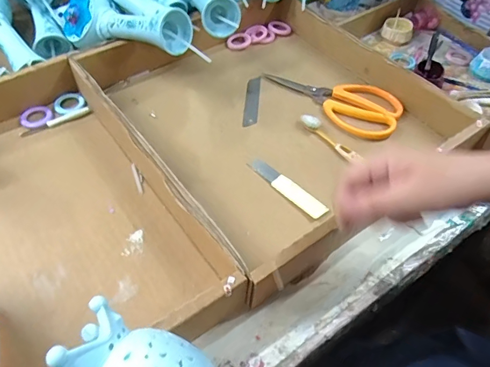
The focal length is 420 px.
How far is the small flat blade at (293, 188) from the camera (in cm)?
45.9
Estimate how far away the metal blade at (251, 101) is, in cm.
55.0
